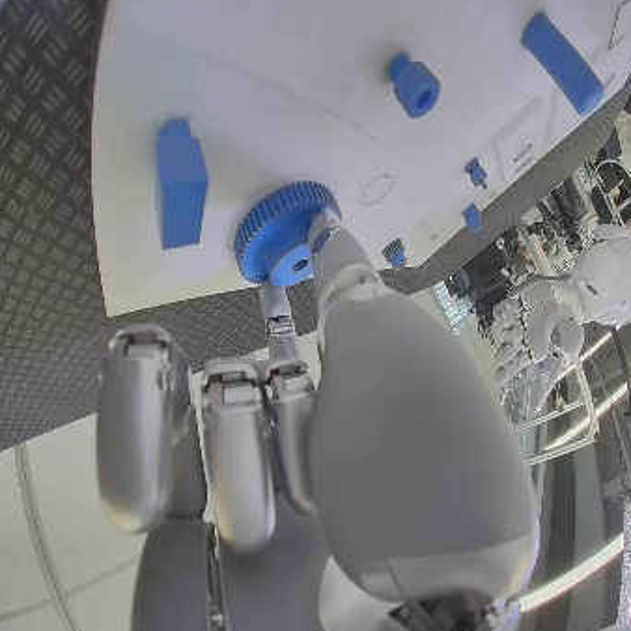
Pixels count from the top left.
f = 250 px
The blue block @ 182,176: how long?
[1] 1.2in [2] 1.9in [3] 2.9in [4] 0.8in
1
How far apart, point to point, are the blue toothed gear @ 271,238 and the blue block @ 182,176?
[1] 5.8in [2] 0.6in [3] 1.2in [4] 2.7in
4
